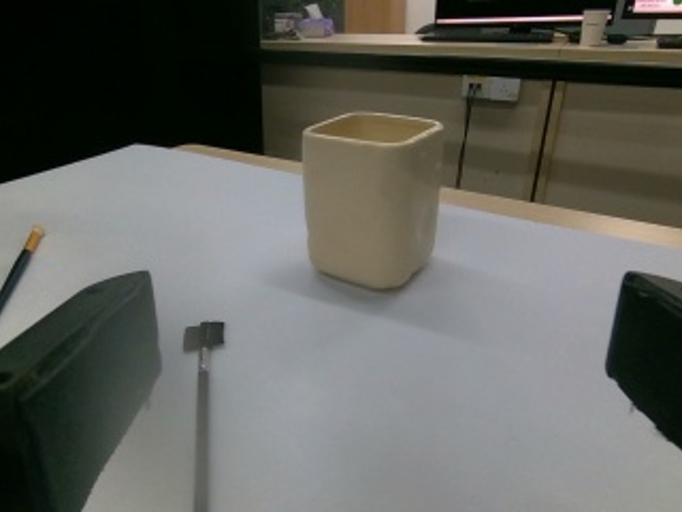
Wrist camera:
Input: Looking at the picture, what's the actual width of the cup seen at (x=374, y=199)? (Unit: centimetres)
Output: 9.6 centimetres
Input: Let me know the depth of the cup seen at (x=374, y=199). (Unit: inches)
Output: 11.8 inches
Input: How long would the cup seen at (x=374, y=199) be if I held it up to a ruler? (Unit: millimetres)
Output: 135 millimetres
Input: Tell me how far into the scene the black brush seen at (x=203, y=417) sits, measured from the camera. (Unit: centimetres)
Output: 23.8 centimetres
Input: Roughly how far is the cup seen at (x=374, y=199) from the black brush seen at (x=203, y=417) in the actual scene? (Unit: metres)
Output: 0.163 metres
